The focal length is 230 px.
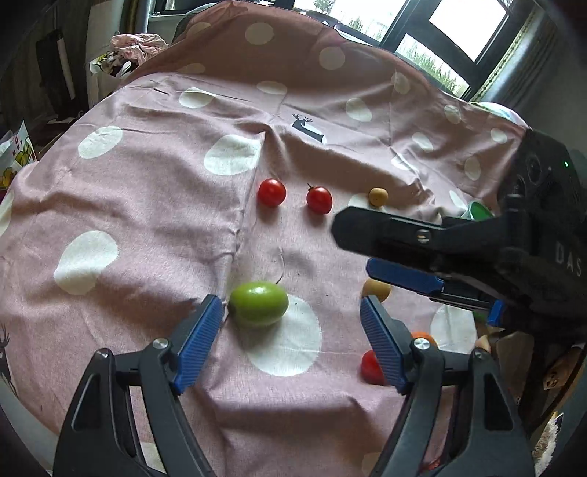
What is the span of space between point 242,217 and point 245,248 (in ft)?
0.08

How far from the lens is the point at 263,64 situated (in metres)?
0.40

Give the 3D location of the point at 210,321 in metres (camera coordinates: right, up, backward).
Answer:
(-0.041, -0.040, -0.100)

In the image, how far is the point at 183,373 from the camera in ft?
0.21

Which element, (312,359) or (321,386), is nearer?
(321,386)

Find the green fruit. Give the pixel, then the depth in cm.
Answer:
(258,303), 13.9 cm

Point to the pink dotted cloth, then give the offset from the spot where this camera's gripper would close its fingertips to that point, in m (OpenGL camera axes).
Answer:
(147, 205), offset (-0.139, 0.068, -0.048)

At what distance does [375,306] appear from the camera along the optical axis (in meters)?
0.11

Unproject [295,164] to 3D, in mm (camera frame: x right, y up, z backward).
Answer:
(1, 92, -264)

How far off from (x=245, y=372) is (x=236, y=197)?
13.4 centimetres

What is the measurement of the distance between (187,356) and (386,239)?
0.286ft

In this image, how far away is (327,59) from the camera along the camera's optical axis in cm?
40.7

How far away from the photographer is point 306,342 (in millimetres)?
164

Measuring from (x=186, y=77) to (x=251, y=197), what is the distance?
360mm

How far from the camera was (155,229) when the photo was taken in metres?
0.17

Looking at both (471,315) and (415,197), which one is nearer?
(471,315)

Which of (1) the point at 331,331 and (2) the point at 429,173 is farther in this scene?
(2) the point at 429,173

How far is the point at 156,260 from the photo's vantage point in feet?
0.48

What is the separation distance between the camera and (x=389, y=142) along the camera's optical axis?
42.2 centimetres
